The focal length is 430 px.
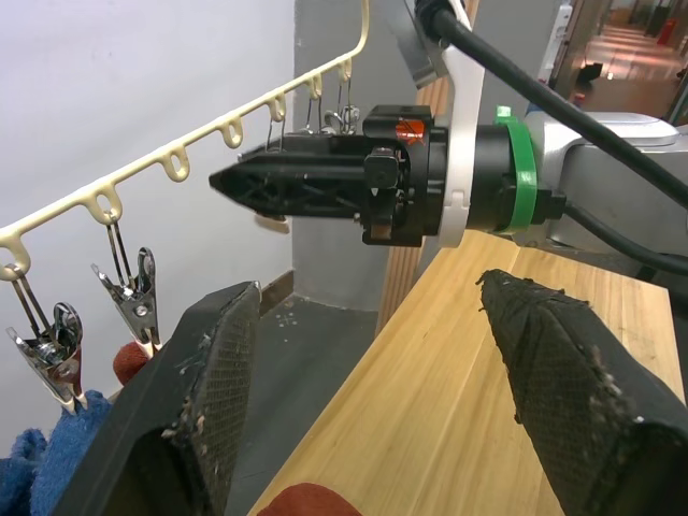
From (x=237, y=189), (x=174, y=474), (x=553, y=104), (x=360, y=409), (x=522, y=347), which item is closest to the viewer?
(x=174, y=474)

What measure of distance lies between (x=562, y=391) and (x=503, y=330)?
0.072 feet

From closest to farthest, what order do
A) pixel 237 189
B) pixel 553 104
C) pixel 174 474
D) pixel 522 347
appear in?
pixel 174 474 < pixel 522 347 < pixel 553 104 < pixel 237 189

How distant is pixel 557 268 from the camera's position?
0.56 meters

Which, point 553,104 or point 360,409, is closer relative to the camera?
point 553,104

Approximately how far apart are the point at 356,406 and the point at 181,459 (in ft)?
1.14

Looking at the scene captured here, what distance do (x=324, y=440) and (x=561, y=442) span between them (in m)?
0.32

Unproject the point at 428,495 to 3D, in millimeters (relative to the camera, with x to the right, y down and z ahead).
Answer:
(65, 179, 324)

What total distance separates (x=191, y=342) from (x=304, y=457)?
31.6cm

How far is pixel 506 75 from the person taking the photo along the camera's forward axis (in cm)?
12.4

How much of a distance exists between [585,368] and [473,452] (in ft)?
1.08

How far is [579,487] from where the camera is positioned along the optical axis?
0.07 meters

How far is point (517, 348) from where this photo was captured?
0.277 ft

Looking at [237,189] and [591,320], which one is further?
[237,189]

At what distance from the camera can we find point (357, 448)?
0.35 metres

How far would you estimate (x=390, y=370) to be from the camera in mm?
421

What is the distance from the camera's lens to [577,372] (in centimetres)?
6.6

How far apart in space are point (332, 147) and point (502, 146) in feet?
0.22

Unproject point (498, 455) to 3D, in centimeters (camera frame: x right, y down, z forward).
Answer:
(12.8, 16.0, 35.1)

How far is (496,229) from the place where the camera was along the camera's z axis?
0.18 metres

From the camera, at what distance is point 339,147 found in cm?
17.0

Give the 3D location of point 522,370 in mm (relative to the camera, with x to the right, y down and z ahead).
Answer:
(35, 21, 83)
